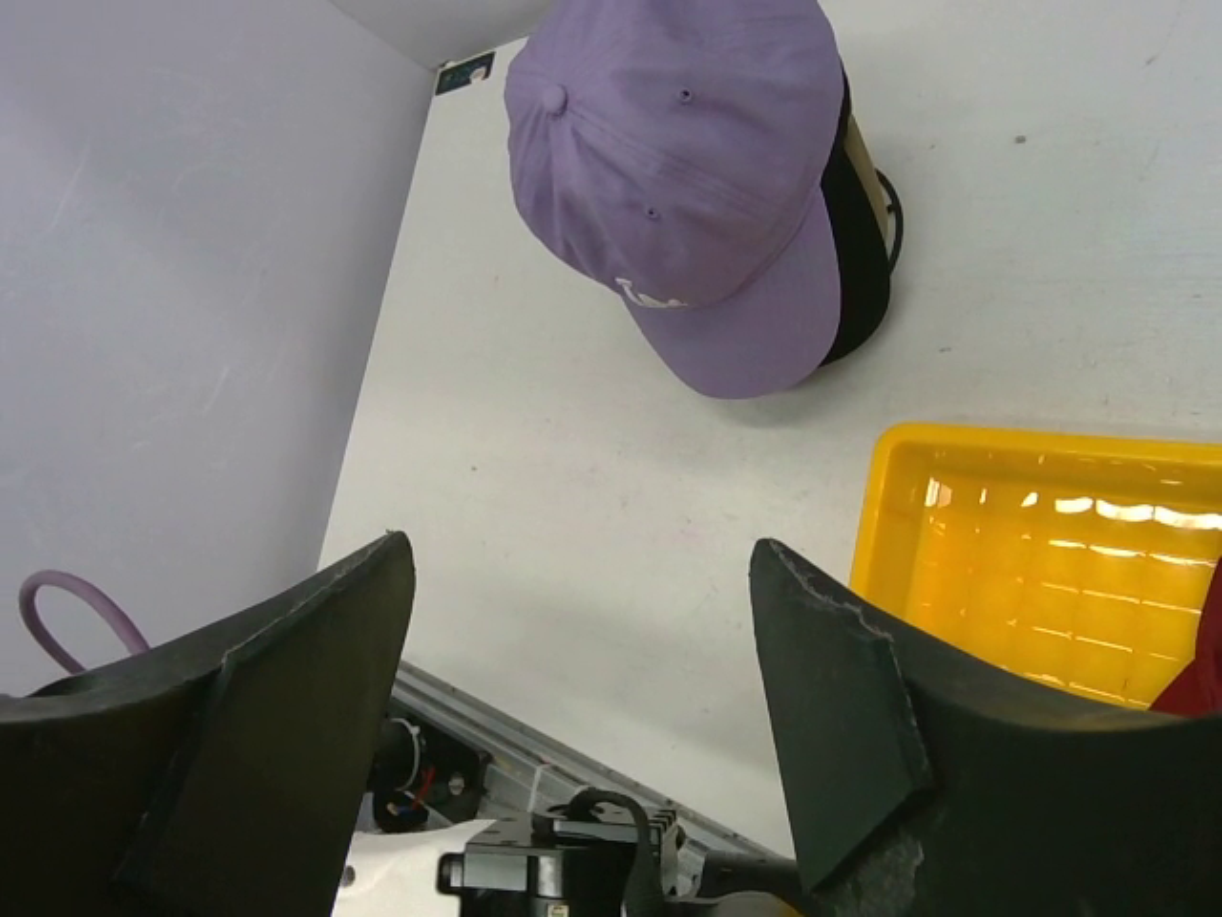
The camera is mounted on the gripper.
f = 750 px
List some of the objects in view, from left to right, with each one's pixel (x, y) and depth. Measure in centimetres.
- purple baseball cap: [671, 153], 36.2 cm
- yellow plastic basket: [1075, 564], 40.9 cm

